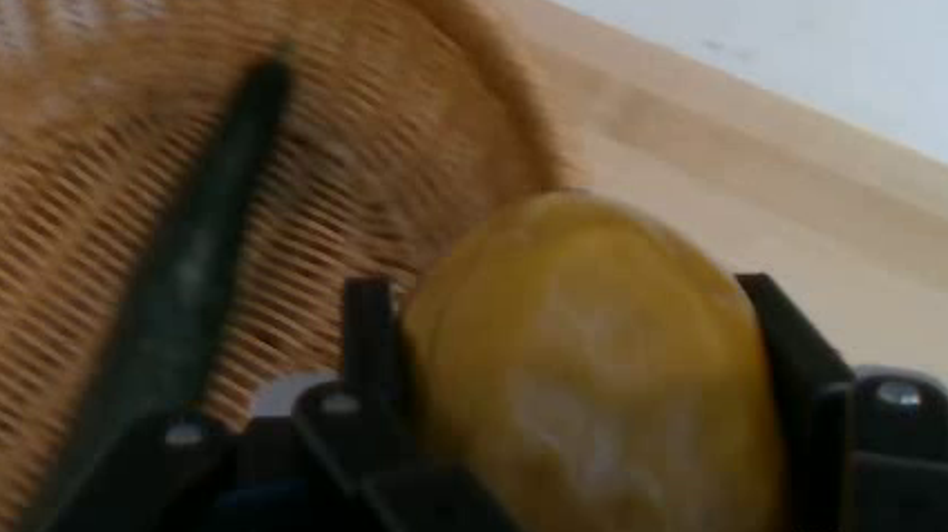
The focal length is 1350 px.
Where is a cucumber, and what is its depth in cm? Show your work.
Location: (157, 361)
Opposite edges: (137, 267), (228, 305)
Span in the image = √((228 - 137)² + (305 - 267)²) = 99 px
True span ≈ 3.0 cm
Distance = focal length × true span / span in the image = 1350 × 3.0 / 99 = 40.9 cm
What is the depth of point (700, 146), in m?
0.46
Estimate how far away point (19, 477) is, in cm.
41.6
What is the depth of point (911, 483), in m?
0.11
